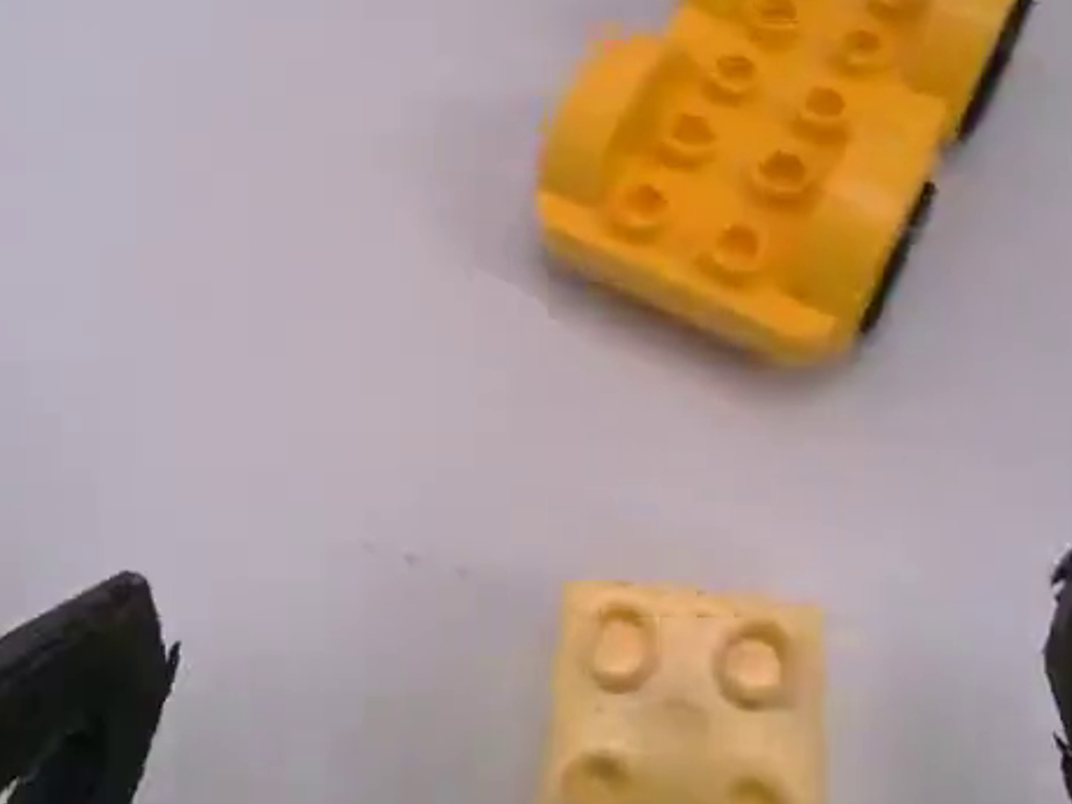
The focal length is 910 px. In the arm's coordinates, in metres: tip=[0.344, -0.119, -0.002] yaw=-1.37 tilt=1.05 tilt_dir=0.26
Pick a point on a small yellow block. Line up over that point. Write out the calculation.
Small yellow block: pixel (683, 725)
Spot straight below the gripper: (623, 654)
Gap right in the image ≈ 0.006 m
Gap up in the image ≈ -0.008 m
Image right, in the arm's axes = (cos(yaw), sin(yaw)) = (cos(-1.37), sin(-1.37)) = (0.199, -0.980)
Image up, in the arm's axes = (-sin(yaw), cos(yaw)) = (0.980, 0.199)
Move = gap right × image right + gap up × image up = 0.006 × (0.199, -0.980) + (-0.008) × (0.980, 0.199) = (-0.007, -0.007) m
Goal = tip + move = (0.344, -0.119) + (-0.007, -0.007) = (0.337, -0.126) m
Distance to move = √((-0.007)² + (-0.007)²) = 0.010 m
Lined up before the move (within 0.02 m)? 0.010 < 0.02, so yes
